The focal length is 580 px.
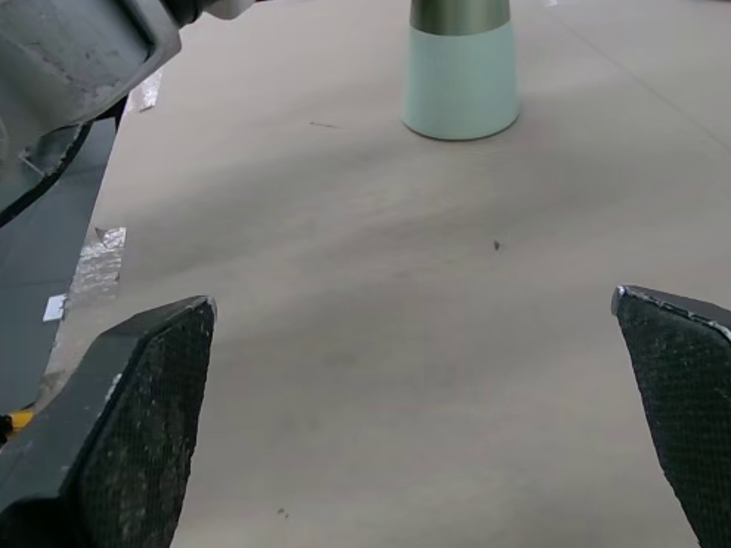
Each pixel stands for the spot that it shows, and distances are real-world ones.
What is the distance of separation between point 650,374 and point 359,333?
0.171m

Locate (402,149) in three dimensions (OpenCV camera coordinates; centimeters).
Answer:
(2.3, -7.9, 36.7)

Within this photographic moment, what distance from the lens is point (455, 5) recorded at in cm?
32.6

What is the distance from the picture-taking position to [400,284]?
27.6 cm

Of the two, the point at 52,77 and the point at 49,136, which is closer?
the point at 52,77

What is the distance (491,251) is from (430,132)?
12.0 cm

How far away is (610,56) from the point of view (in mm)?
438

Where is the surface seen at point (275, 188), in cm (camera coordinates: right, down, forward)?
(-5.4, -5.2, 35.0)

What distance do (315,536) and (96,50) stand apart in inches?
7.13

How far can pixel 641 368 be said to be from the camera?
0.313ft

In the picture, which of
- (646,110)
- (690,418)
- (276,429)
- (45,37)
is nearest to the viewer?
(690,418)

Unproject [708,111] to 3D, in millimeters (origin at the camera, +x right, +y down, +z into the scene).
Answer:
(221, -105, 366)

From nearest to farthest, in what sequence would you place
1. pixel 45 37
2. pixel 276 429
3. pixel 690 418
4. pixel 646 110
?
1. pixel 690 418
2. pixel 45 37
3. pixel 276 429
4. pixel 646 110

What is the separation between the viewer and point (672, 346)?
8.4 centimetres

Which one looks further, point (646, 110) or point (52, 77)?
point (646, 110)

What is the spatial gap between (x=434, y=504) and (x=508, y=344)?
7.6 centimetres

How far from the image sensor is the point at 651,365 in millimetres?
92

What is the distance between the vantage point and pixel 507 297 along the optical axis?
0.263 metres

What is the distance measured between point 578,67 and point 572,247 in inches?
8.41

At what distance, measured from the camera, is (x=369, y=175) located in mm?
350

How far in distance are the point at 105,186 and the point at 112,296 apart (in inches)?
4.50

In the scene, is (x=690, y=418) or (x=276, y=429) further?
(x=276, y=429)

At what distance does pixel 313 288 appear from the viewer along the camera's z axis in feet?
0.921
